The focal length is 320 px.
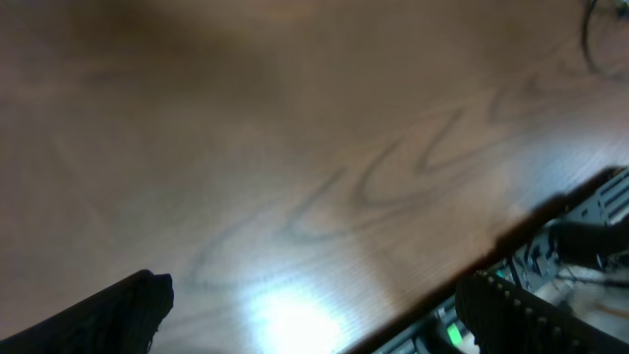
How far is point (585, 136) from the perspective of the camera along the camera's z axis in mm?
518

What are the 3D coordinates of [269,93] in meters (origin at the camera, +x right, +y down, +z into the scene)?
(-0.052, -0.092, 0.352)

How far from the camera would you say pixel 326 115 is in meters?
0.373

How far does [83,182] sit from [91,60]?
115 millimetres

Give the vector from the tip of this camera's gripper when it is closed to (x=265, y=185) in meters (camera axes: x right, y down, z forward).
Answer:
(-0.054, -0.025, 0.253)

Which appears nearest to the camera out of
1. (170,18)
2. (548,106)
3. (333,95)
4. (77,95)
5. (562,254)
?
(77,95)

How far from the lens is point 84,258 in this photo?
0.292 meters

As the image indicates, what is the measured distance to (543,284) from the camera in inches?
17.38

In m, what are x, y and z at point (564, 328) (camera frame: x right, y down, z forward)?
(0.049, 0.030, 0.063)

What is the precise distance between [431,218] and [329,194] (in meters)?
0.147

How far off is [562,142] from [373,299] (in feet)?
1.300

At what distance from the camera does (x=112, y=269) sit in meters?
0.300

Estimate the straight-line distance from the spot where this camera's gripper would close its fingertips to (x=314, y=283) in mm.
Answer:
283

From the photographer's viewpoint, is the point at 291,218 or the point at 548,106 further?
the point at 548,106

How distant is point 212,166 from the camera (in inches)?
13.03

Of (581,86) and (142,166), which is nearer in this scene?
(142,166)

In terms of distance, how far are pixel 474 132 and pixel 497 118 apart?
0.049 meters

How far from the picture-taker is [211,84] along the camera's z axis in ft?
1.090

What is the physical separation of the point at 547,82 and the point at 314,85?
1.261 feet

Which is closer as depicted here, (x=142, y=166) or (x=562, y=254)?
(x=142, y=166)

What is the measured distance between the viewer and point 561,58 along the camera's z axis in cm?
50.3

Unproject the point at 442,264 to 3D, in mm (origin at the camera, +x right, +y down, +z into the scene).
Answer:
(167, 115, 422)

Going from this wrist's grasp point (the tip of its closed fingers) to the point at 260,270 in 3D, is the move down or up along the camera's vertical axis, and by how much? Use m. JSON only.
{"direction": "down", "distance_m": 0.067}

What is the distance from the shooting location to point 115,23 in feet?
1.000

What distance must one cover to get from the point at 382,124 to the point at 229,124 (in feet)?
0.604

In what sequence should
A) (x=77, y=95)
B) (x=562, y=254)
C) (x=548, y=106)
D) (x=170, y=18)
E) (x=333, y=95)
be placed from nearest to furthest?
(x=77, y=95) < (x=170, y=18) < (x=333, y=95) < (x=562, y=254) < (x=548, y=106)

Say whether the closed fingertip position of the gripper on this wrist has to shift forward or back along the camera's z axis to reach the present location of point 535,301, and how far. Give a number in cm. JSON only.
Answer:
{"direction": "back", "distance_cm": 2.2}
